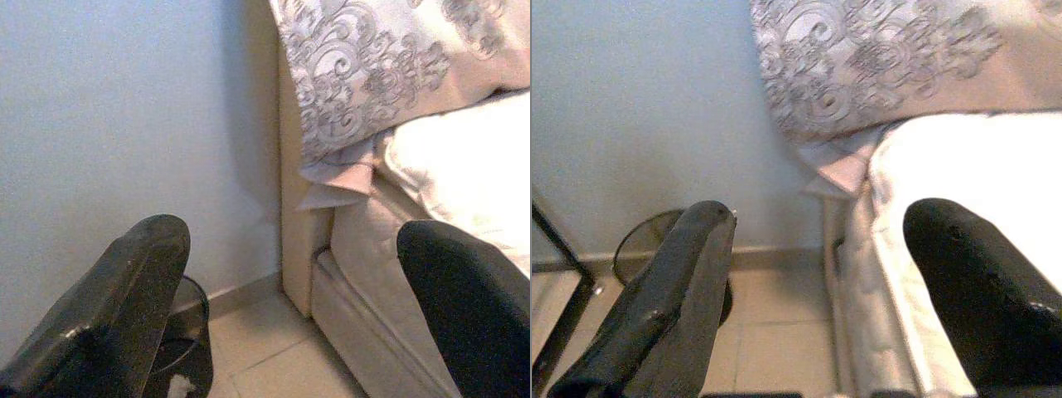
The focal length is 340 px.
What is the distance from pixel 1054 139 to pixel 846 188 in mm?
237

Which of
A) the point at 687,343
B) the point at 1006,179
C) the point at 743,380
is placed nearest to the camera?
the point at 687,343

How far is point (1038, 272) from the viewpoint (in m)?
0.07

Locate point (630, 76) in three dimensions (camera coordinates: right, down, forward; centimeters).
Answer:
(-31.6, -22.9, 63.2)

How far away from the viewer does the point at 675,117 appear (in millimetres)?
686

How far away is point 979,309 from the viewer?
0.235 ft

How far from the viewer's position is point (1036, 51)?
362 millimetres

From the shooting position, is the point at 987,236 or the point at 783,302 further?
the point at 783,302

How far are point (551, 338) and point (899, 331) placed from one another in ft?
3.08

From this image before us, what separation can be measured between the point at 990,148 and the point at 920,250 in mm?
316

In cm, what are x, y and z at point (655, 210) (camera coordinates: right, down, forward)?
(-36.4, 3.7, 85.8)

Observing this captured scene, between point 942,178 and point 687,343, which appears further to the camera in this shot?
point 942,178

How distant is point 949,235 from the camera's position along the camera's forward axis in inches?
3.24

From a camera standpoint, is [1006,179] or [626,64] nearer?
[1006,179]

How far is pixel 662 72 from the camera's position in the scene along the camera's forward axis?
0.63 m

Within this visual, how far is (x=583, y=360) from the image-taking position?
52mm

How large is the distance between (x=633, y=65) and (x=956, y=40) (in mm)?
549

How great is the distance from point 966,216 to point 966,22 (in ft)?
1.16

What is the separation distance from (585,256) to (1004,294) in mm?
1142

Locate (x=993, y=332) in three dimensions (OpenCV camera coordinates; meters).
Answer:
(0.040, 0.028, 0.068)

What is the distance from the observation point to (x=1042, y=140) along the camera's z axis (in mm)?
352

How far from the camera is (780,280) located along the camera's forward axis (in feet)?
3.08

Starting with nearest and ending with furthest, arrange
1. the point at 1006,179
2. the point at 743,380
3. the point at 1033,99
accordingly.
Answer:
the point at 1006,179, the point at 1033,99, the point at 743,380
